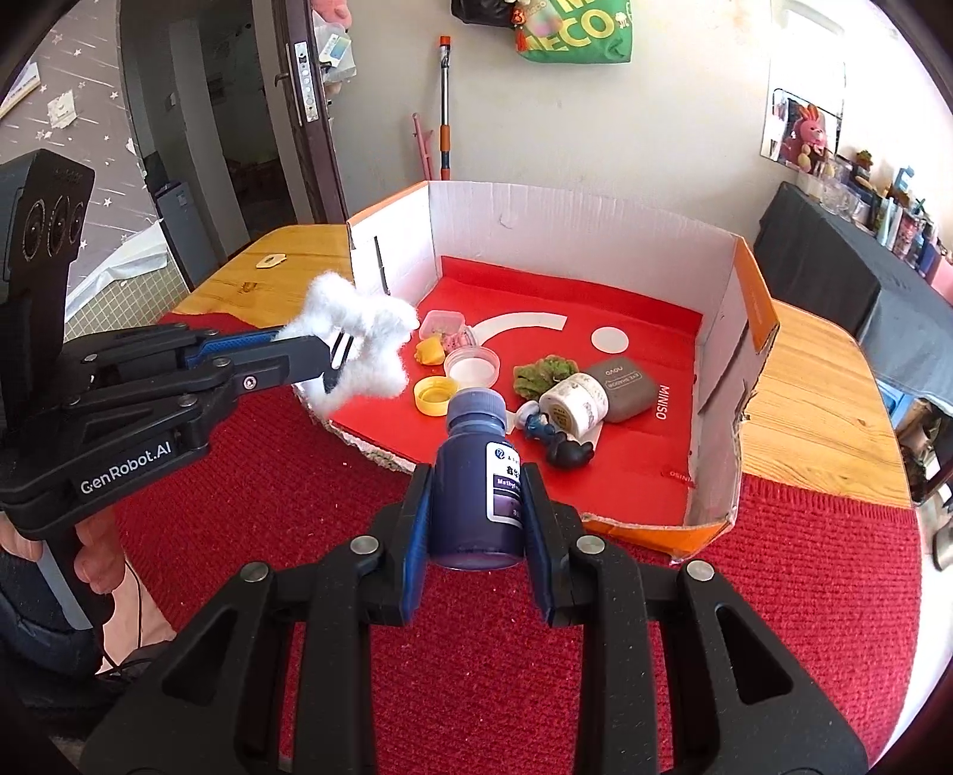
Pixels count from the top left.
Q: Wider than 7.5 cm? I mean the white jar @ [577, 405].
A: no
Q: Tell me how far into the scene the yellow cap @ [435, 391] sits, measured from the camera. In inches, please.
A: around 10.1 in
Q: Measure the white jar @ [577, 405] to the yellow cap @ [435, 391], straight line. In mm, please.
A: around 101 mm
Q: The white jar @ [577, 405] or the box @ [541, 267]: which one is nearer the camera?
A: the white jar
